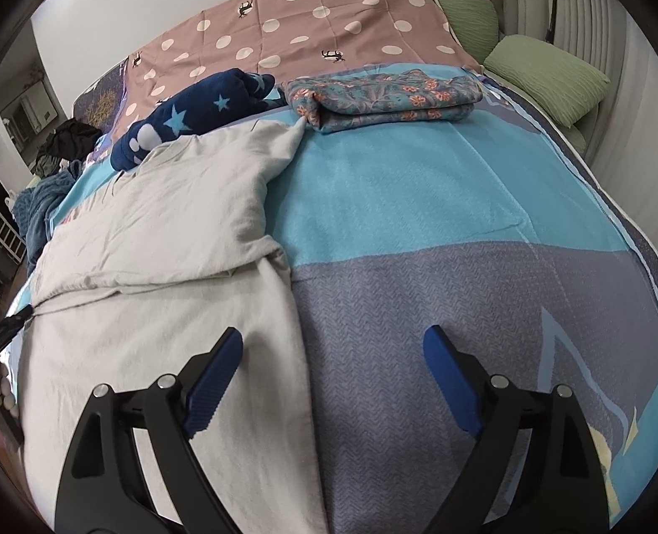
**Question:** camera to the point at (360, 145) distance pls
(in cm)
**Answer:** It's about 20.4 centimetres away.

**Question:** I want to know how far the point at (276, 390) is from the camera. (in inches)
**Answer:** It's 4.0 inches away.

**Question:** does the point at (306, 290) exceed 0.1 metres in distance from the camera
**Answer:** yes

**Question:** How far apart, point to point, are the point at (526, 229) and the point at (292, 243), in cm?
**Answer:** Looks like 16.0 centimetres.

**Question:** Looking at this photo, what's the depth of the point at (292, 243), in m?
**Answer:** The point at (292, 243) sits about 0.151 metres away.

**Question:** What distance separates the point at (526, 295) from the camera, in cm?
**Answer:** 11.2 centimetres or so.

